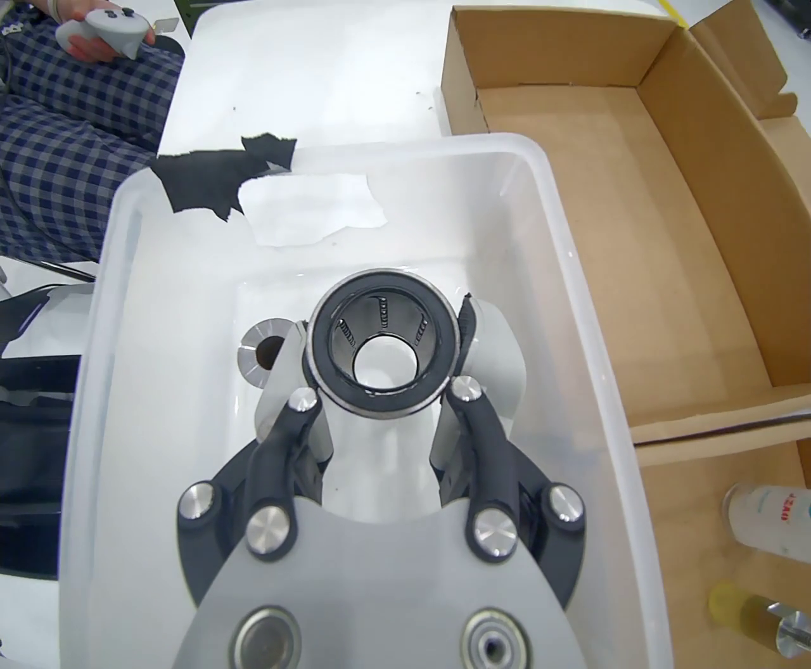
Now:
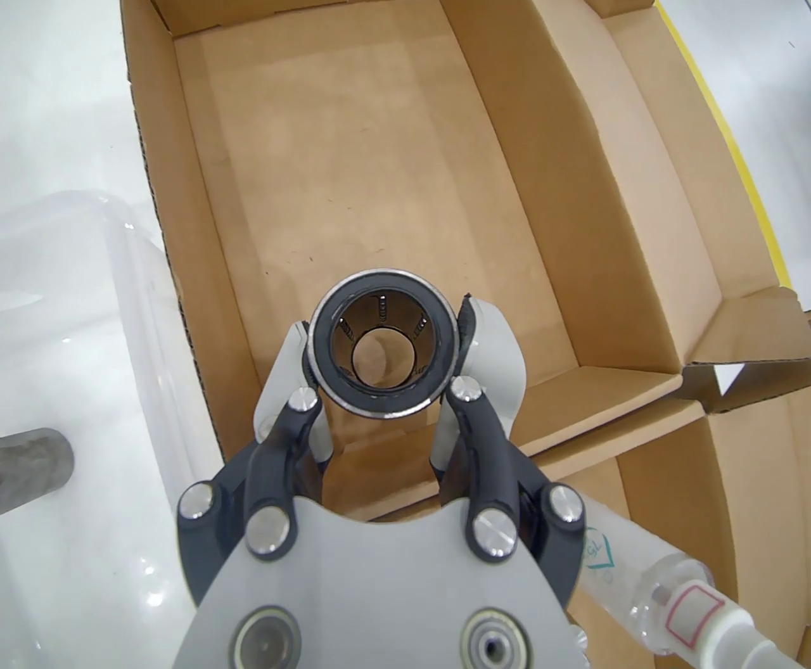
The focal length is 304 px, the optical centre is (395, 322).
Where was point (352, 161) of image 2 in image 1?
[580, 189]
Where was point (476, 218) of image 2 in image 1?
[679, 246]
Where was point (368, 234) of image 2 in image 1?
[593, 243]
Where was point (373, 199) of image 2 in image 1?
[596, 219]
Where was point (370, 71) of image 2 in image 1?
[591, 131]
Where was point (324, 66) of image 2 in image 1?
[556, 123]
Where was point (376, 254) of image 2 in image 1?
[600, 259]
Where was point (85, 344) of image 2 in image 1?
hidden
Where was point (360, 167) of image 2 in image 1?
[585, 194]
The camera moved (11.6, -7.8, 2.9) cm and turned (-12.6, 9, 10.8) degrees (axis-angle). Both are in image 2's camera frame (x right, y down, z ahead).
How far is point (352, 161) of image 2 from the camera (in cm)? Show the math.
Same point in image 1: (580, 189)
Lens distortion: too large to triangulate
Depth: about 19.9 cm
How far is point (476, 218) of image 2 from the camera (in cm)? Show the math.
Same point in image 1: (679, 246)
Lens distortion: too large to triangulate
Depth: about 20.5 cm
